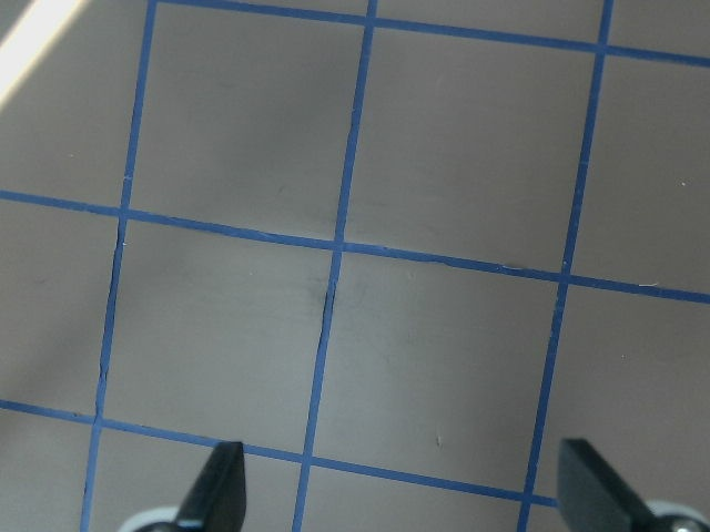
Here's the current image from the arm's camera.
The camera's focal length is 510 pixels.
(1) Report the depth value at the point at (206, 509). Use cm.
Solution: 11.2 centimeters.
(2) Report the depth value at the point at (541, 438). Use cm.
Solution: 54.4 centimeters.
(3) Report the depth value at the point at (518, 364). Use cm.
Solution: 54.3 centimeters.
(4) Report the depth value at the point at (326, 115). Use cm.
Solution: 54.7 centimeters.
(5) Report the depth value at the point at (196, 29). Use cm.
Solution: 55.3 centimeters.
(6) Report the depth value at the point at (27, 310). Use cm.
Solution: 57.9 centimeters.
